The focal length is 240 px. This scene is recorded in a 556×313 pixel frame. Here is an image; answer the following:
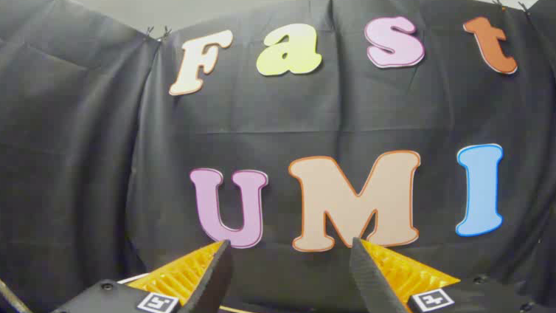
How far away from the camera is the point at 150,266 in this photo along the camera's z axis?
0.863m

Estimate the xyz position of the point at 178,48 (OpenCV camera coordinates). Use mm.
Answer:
(-497, -591, 994)

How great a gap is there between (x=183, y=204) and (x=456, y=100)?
3.312 ft

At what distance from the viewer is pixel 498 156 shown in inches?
19.44

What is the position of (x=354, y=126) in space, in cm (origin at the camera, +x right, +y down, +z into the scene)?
(21.7, -9.7, 66.0)

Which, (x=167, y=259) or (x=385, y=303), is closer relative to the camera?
(x=385, y=303)

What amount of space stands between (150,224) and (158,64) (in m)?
0.855

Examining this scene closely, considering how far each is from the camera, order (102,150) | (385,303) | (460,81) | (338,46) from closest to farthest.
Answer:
(385,303), (460,81), (338,46), (102,150)

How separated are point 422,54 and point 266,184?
0.695m

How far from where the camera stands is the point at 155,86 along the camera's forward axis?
986 millimetres

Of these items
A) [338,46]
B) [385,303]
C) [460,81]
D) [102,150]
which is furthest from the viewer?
[102,150]

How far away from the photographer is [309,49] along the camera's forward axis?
746 mm

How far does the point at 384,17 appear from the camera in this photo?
0.669 m

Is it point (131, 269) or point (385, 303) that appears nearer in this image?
point (385, 303)

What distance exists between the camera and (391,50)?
651 millimetres

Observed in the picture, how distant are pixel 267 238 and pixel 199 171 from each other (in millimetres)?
353

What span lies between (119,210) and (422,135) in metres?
1.163

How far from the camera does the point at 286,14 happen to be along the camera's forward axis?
808mm

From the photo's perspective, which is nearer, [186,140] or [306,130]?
[306,130]

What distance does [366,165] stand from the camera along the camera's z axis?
63.2 cm

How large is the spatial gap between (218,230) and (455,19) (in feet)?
4.061

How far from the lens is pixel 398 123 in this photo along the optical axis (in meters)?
0.618

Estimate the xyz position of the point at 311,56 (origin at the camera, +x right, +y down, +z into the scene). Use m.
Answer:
(0.108, -0.383, 0.739)
